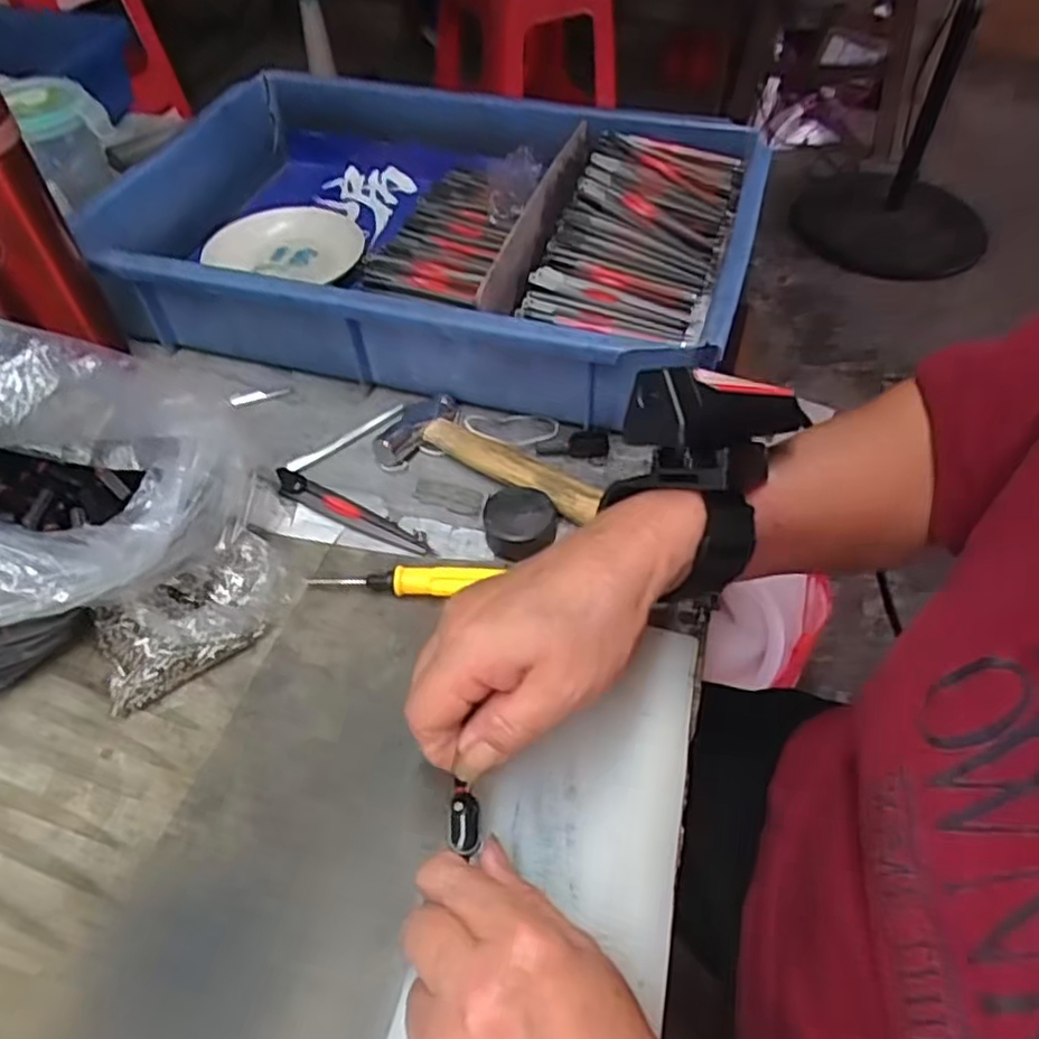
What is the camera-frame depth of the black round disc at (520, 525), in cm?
42.6
